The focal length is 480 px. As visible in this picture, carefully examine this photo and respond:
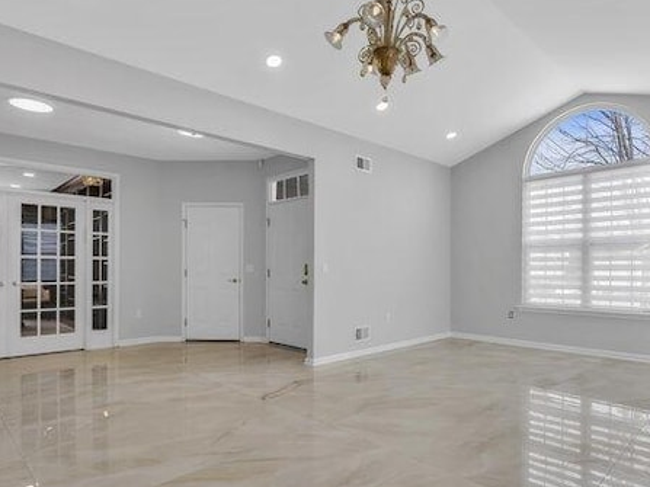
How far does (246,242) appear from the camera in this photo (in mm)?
7469

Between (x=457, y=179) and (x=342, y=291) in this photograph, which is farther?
(x=457, y=179)

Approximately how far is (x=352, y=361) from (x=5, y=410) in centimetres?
348

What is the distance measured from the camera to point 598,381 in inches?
187

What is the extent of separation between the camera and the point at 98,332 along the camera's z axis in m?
6.87

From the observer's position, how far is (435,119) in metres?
6.03

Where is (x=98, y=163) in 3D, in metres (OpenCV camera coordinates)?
(-3.13, -1.10, 6.89)

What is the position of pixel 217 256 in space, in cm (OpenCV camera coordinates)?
(-165, 21, 751)

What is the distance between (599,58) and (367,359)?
13.7 feet

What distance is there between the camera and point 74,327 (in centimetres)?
672

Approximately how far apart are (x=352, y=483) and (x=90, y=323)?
542 centimetres

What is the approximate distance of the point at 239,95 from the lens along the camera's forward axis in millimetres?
4717

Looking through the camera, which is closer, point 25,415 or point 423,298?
point 25,415

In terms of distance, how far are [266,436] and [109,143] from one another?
4.82 m

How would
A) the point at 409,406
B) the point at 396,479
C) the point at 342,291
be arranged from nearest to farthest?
the point at 396,479, the point at 409,406, the point at 342,291

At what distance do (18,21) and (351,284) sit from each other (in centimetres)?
409

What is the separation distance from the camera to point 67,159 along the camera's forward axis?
659cm

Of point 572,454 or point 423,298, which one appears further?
point 423,298

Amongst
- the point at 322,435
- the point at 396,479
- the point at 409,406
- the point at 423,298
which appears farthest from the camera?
the point at 423,298

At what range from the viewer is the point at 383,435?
330 cm

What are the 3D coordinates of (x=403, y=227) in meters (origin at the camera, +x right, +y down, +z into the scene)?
(1.13, -0.22, 6.82)

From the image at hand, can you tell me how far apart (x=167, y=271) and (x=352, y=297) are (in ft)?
10.1

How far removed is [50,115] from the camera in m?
5.37
